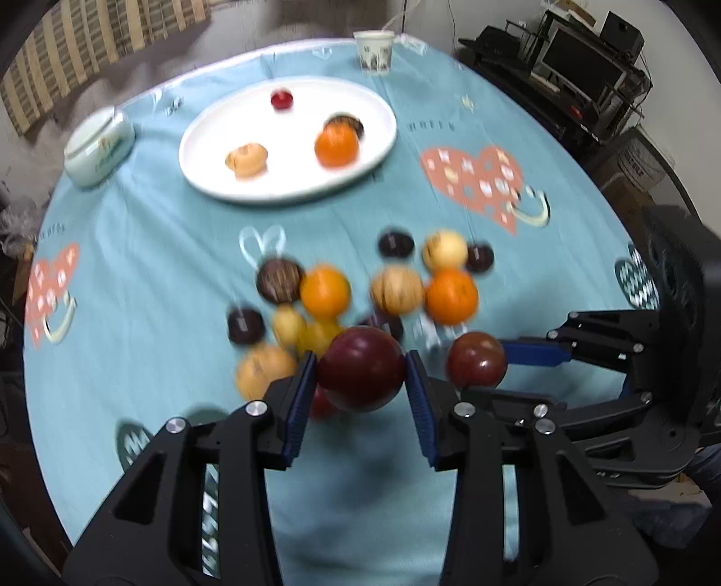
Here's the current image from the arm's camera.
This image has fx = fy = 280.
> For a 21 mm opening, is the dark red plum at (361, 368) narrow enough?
no
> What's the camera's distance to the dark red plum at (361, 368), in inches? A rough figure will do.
4 in
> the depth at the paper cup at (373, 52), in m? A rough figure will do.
0.35 m
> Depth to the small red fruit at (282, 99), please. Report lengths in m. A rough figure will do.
0.30 m
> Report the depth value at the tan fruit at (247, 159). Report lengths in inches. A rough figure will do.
9 in
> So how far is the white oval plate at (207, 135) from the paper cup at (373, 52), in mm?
308 mm
